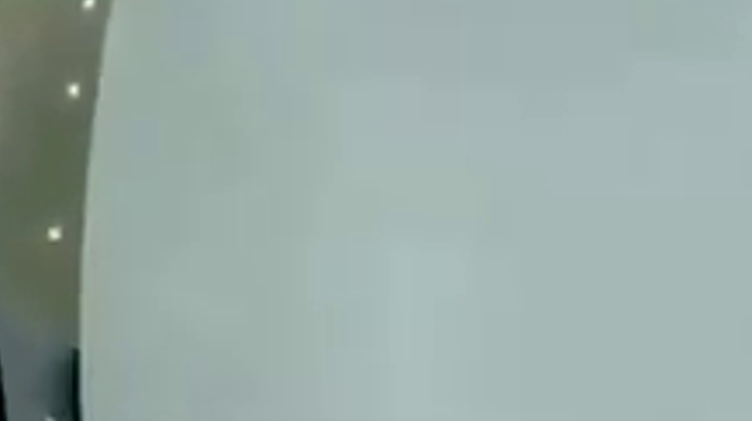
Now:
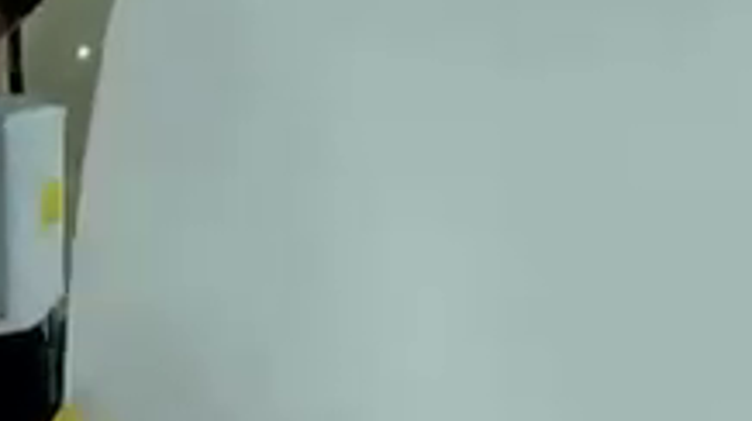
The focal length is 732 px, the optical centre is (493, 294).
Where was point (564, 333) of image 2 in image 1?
[574, 335]
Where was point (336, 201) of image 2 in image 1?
[337, 220]
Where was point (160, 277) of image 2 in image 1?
[167, 307]
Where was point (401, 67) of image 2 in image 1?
[393, 82]
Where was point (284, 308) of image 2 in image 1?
[293, 330]
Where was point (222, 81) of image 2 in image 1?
[216, 108]
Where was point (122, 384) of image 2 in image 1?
[136, 416]
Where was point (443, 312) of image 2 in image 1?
[452, 323]
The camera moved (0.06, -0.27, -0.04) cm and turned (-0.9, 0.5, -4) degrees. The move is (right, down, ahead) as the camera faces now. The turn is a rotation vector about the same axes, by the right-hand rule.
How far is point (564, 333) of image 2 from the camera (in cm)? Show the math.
Same point in image 1: (574, 335)
Lens distortion: small
With the camera's turn undone = (574, 335) rotated by (0.9, -0.5, 4) degrees = (565, 329)
Disparity in y = 329 - 333 = -4 px, too small to triangulate
Depth by eye ≈ 52.6 cm
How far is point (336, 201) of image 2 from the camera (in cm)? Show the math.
Same point in image 1: (337, 220)
Lens distortion: small
With the camera's turn undone = (337, 220) rotated by (0.9, -0.5, 4) degrees = (336, 197)
Disparity in y = 197 - 201 = -4 px, too small to triangulate
Depth by eye ≈ 52.7 cm
